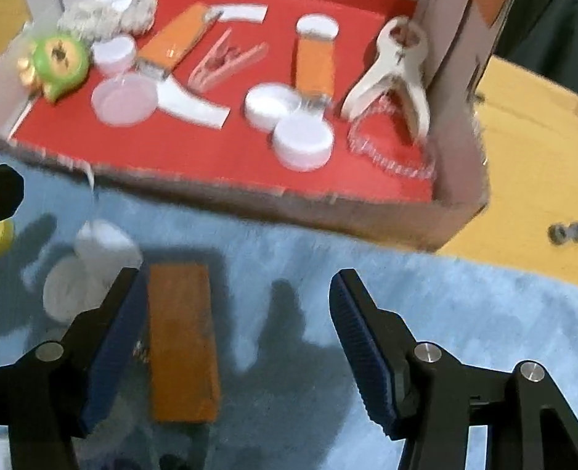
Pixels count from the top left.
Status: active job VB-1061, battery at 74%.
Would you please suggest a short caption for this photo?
Gripper above assorted small items
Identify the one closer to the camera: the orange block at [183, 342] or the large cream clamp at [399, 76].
the orange block
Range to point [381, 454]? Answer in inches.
5.7 inches
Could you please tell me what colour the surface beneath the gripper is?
The surface beneath the gripper is a mottled blue.
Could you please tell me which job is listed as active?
VB-1061
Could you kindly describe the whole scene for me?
A black gripper hangs over a blue surface where an orange block and some pale round items lie. Behind it is a tray with a red interior, holding a cream clamp, white round pieces and other small objects. A yellowish surface can be seen at the right.
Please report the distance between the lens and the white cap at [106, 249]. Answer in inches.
5.9 inches
